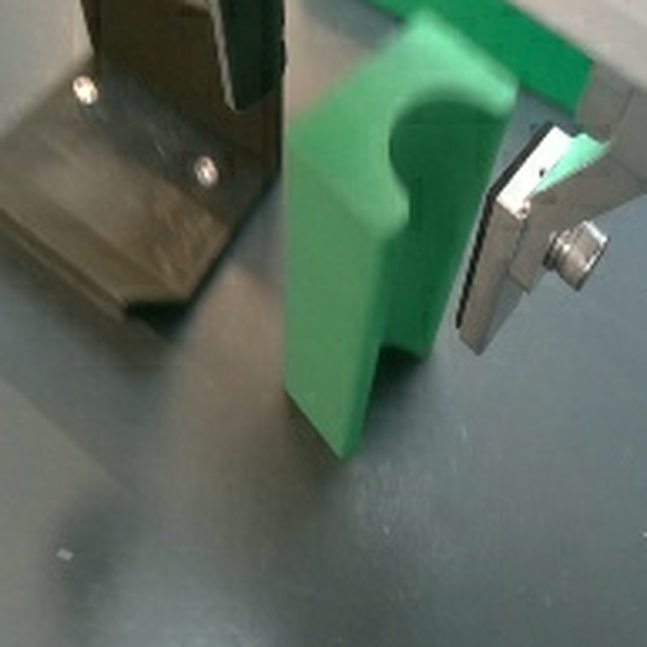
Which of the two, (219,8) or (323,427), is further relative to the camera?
(323,427)

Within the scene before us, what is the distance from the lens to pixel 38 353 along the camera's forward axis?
0.690 ft

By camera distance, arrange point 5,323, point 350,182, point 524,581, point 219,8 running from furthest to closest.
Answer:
point 5,323 → point 524,581 → point 219,8 → point 350,182

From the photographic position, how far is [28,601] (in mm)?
175

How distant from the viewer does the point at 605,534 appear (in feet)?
0.641

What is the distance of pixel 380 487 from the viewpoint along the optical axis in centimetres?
19.8

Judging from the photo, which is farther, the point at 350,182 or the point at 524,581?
the point at 524,581

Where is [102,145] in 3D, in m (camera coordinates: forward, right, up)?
(0.248, -0.106, 0.064)

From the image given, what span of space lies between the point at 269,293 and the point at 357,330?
0.091m

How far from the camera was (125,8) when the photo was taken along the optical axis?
24.1cm

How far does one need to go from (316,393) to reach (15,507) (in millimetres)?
110

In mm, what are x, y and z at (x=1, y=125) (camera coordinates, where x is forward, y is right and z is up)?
(259, -161, 75)

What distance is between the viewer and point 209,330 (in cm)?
22.0

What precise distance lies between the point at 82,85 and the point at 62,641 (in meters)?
0.190

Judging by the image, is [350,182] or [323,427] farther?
[323,427]

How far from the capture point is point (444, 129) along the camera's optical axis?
0.482ft

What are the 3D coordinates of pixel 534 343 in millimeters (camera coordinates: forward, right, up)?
(227, 92, -6)

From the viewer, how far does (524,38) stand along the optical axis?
28.3 centimetres

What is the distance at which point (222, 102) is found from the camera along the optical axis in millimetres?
241

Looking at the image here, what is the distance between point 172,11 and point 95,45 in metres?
0.069

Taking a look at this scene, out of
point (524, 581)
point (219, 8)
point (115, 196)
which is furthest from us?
point (115, 196)

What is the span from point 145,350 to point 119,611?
0.243ft

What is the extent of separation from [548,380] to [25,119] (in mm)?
260
